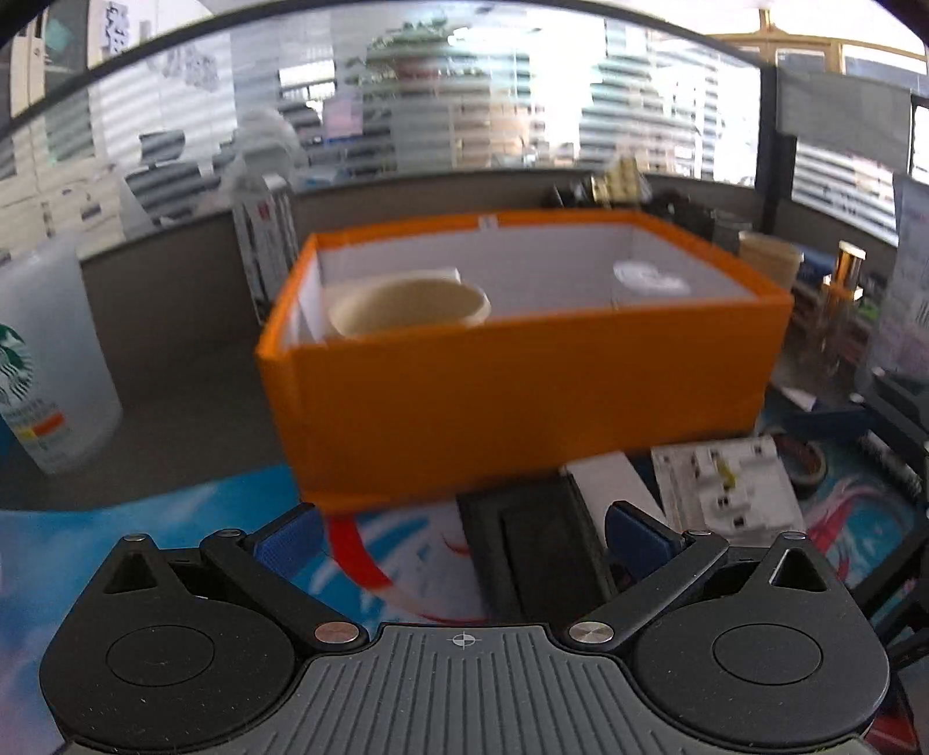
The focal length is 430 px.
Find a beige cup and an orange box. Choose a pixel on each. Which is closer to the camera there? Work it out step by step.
Beige cup: pixel (398, 302), depth ≈ 22.5 cm
Orange box: pixel (417, 412), depth ≈ 18.6 cm
Depths: 18.6 < 22.5
Closer: orange box
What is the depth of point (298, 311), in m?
0.23
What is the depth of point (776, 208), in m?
0.51
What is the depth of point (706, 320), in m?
0.19
